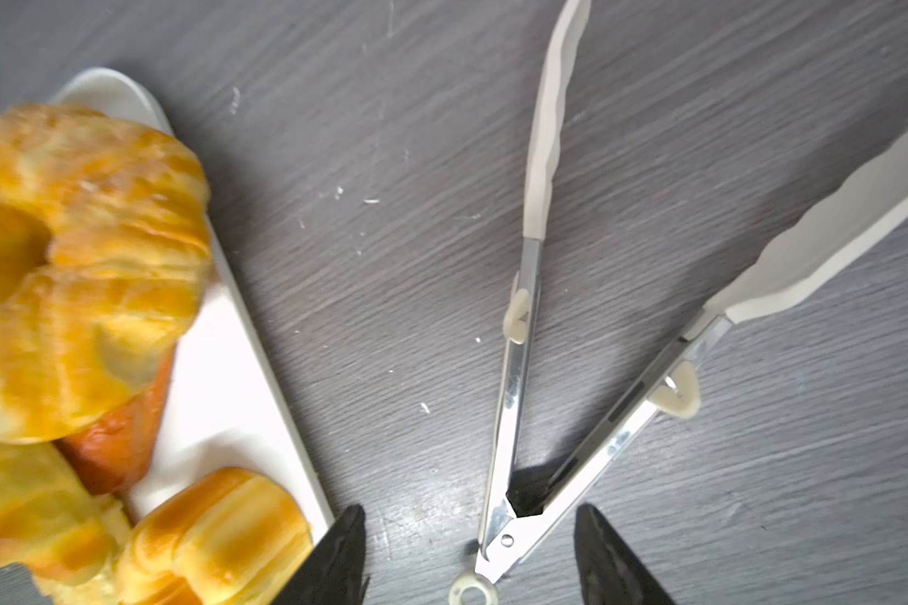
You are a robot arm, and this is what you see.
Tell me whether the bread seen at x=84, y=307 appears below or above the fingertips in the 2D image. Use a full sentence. In the 2D image, the bread seen at x=84, y=307 is above the fingertips.
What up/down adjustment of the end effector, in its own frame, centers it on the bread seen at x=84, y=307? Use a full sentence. To line the gripper up with the bread seen at x=84, y=307 in its own frame, it must move 3.0 cm up.
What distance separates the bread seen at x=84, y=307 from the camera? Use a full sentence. The camera sees the bread seen at x=84, y=307 at a depth of 13.2 cm.
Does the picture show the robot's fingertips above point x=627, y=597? Yes.
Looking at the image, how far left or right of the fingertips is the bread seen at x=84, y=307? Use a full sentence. Measured sideways from the fingers, the position of the bread seen at x=84, y=307 is 13.8 cm left.
